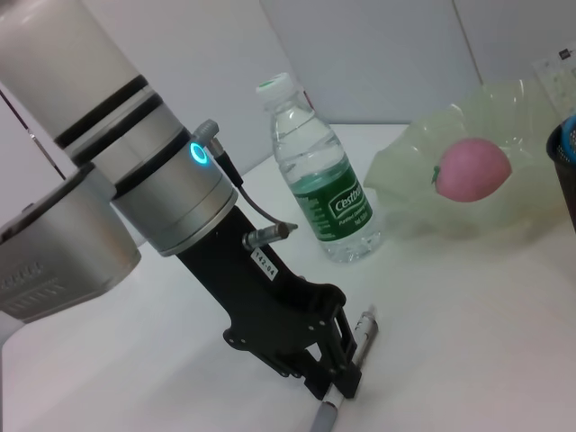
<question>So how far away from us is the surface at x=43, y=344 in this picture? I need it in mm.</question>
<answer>698</answer>
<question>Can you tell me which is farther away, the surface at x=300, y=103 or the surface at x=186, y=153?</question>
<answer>surface at x=300, y=103</answer>
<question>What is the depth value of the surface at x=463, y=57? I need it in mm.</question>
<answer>595</answer>
